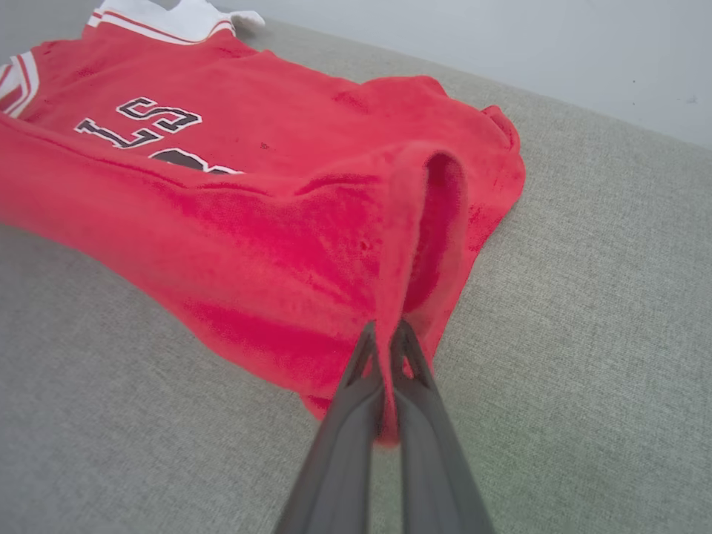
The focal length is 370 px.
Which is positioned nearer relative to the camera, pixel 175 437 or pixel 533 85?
pixel 175 437

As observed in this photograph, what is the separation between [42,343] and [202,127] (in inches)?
6.41

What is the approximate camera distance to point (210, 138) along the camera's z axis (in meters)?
0.257

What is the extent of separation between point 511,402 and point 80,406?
0.208m

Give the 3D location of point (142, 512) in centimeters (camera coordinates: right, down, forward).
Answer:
(-9.2, 10.7, 16.2)

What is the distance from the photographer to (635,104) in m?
0.403

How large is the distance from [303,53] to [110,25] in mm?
177

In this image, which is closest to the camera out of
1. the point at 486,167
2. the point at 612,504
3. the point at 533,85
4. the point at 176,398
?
the point at 612,504

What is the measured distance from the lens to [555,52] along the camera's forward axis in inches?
15.94

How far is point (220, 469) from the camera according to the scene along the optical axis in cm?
16.5

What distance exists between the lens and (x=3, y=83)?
0.305 metres

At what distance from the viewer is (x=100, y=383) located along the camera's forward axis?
189mm

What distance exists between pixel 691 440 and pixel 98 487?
0.270 m

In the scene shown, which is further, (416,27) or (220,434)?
(416,27)

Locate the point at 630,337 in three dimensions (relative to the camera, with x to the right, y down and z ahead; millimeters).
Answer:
(141, 37, 177)

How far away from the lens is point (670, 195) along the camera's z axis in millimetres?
227

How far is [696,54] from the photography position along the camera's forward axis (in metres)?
0.336
